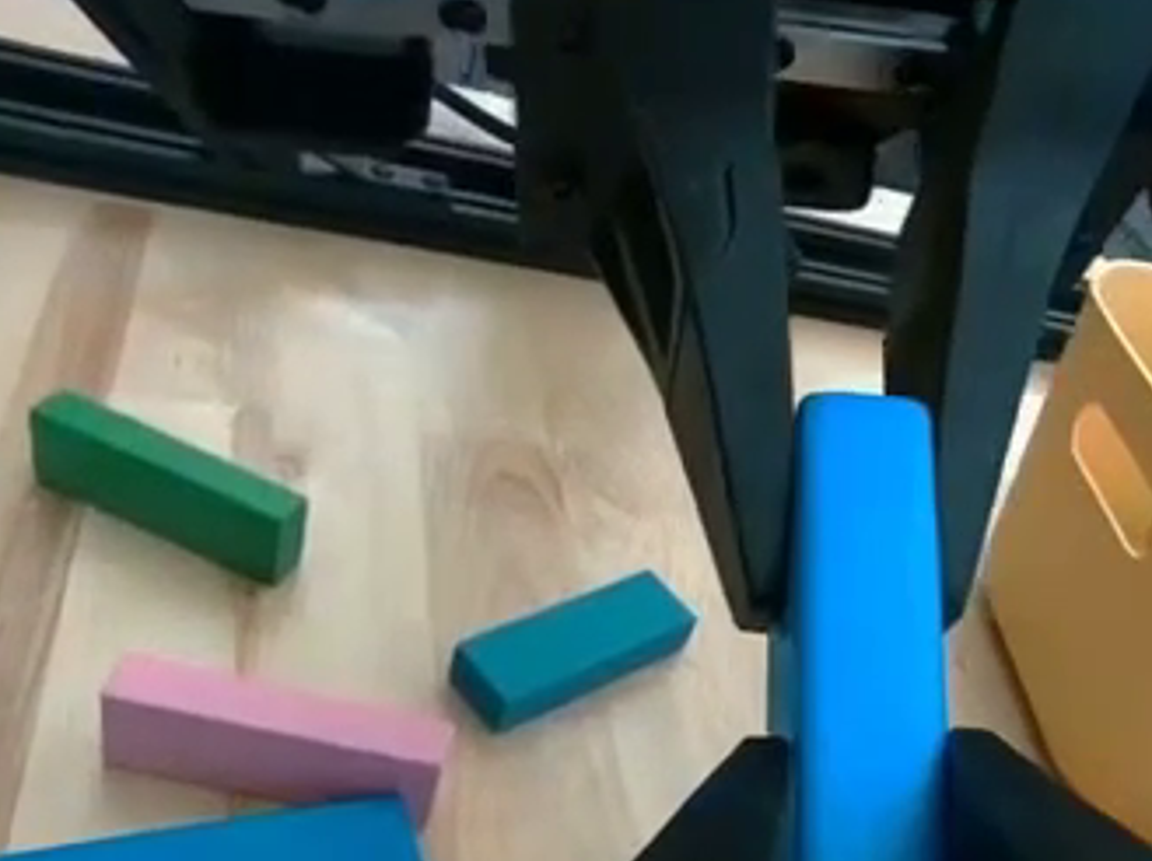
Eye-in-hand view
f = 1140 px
Operator: Discarding the one that sits lower in the picture, which of the pink bar at x=215, y=729 or the green bar at x=113, y=460 is kept? Format: JSON
Robot: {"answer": "the green bar"}
Operator: To crop the green bar at x=113, y=460 out of the photo while keeping the pink bar at x=215, y=729, which edge should you trim from: bottom or top? Format: JSON
Robot: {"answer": "top"}
